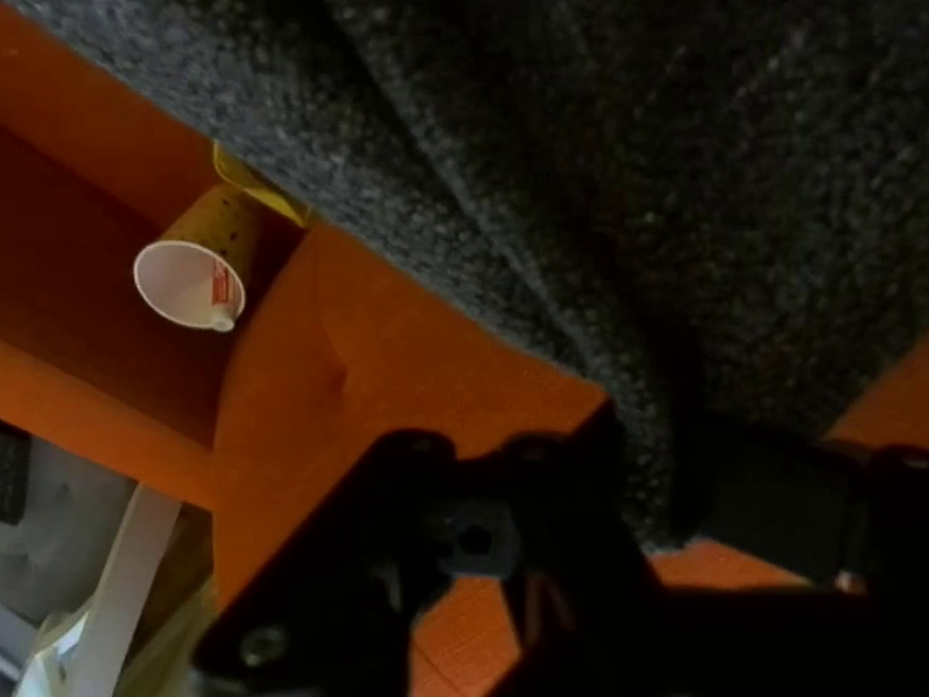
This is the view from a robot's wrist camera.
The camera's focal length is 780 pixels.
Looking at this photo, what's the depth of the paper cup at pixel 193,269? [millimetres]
641 millimetres
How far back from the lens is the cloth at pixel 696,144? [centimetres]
12.6 centimetres
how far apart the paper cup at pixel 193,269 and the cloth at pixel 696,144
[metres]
0.588 metres
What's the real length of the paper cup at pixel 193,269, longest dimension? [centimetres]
11.9 centimetres
